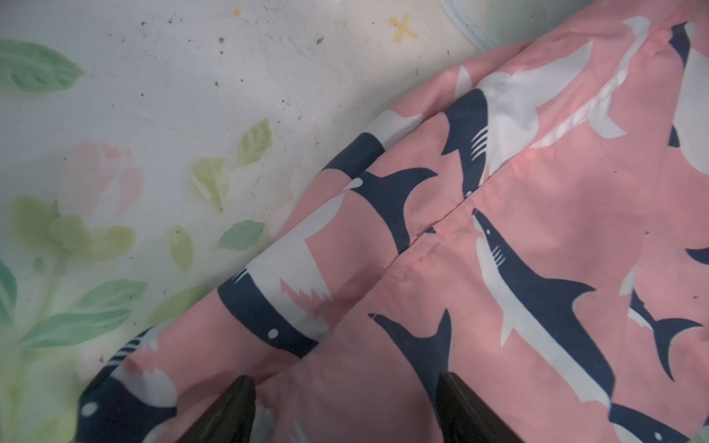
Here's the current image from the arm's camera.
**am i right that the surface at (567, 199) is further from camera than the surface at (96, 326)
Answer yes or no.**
yes

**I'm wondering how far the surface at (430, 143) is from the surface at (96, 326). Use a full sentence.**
The surface at (96, 326) and the surface at (430, 143) sit about 19.6 centimeters from each other.

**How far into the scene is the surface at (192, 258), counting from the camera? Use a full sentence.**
From where the picture was taken, the surface at (192, 258) is about 14.1 centimeters away.

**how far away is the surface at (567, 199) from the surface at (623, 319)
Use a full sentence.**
Between the surface at (623, 319) and the surface at (567, 199), the distance is 7.1 centimeters.

